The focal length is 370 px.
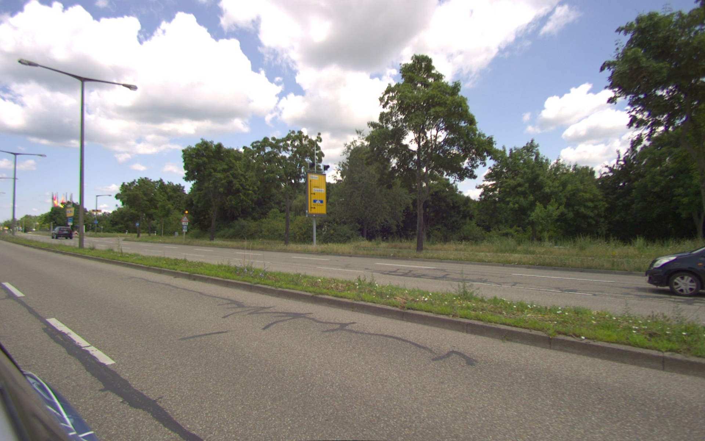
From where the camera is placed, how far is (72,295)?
8.37 meters

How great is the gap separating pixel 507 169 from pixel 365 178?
14.1 m

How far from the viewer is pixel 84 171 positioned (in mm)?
21301

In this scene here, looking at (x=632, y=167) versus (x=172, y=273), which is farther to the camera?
(x=632, y=167)

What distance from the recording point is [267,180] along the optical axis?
86.0ft

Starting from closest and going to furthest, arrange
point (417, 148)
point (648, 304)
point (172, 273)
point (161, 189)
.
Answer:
point (648, 304) < point (172, 273) < point (417, 148) < point (161, 189)

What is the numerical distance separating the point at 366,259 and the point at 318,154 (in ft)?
40.0

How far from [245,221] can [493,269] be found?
38.3 metres

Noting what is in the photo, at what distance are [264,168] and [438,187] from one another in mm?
21996

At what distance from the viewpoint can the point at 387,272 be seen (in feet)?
44.0

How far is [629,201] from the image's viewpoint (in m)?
33.9

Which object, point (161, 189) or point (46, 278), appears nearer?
point (46, 278)

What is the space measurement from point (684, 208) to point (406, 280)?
34405 millimetres

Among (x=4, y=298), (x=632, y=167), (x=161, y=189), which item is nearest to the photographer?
(x=4, y=298)

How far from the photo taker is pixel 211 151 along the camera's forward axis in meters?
36.3

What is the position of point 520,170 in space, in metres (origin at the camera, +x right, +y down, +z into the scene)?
(16.56, -4.51, 35.01)

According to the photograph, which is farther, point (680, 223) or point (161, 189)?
point (161, 189)

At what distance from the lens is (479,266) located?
1689 centimetres

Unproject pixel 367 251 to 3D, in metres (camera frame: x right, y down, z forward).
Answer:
(1.39, 2.10, 24.50)

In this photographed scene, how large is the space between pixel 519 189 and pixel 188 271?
3075cm

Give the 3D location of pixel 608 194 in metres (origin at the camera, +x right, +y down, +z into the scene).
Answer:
(25.45, -2.31, 35.58)

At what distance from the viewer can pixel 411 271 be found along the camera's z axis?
1420 cm

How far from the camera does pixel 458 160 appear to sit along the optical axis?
18.8 m
